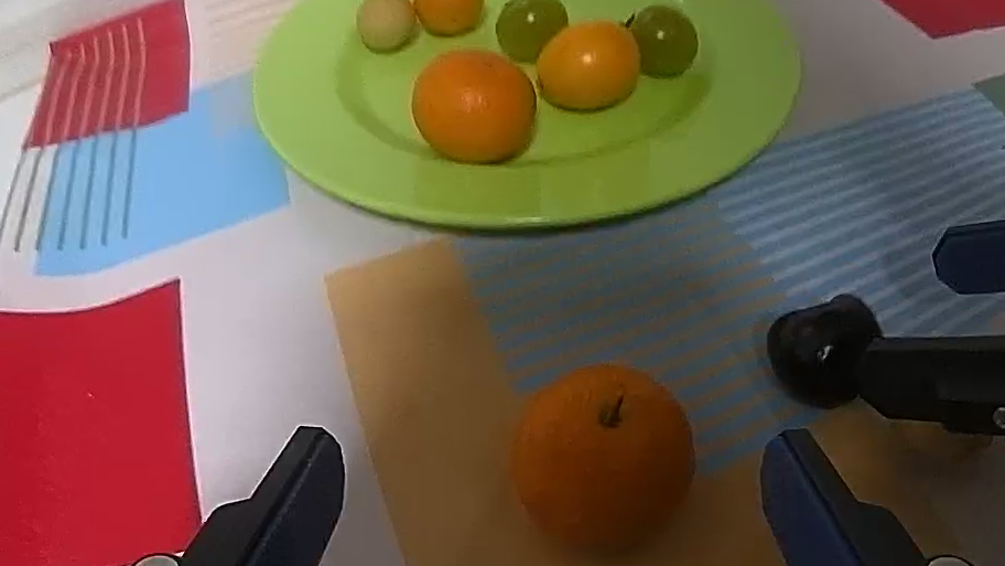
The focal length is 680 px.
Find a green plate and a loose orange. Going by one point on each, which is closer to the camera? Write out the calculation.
Green plate: pixel (527, 200), depth: about 20.0 cm
Loose orange: pixel (601, 454), depth: about 13.0 cm
Depths: 13.0 < 20.0
Closer: loose orange
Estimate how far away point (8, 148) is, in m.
0.262
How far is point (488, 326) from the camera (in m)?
0.190
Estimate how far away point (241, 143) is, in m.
0.246
